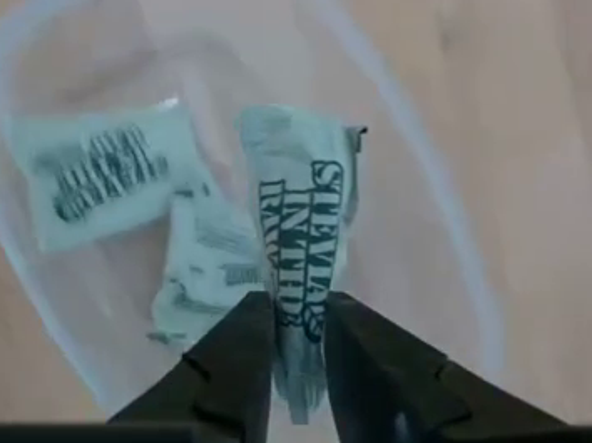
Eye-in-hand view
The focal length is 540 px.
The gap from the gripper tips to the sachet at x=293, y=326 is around 7 millimeters.
